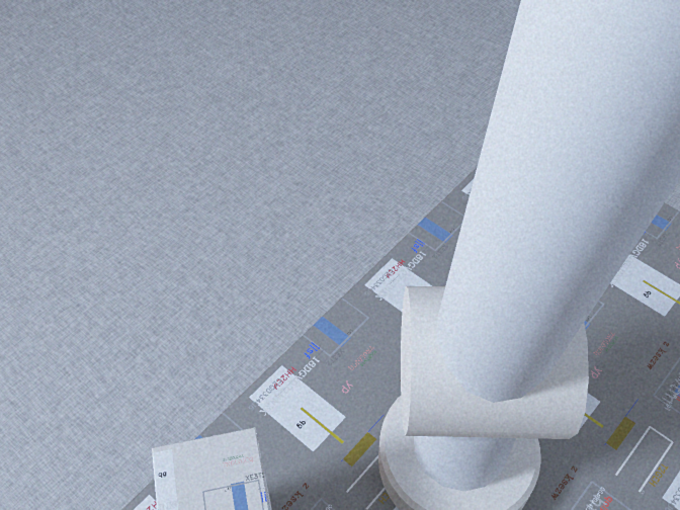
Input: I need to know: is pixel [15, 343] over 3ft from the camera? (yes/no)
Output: Yes.
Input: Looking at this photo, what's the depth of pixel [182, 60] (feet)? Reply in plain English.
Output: It's about 7.0ft away.
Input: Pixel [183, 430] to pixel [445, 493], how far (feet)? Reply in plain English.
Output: I'd say 3.3ft.
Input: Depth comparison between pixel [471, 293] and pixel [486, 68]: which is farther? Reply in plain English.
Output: Pixel [486, 68] lies farther out.
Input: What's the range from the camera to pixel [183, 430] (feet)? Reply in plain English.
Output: 5.0ft from the camera.
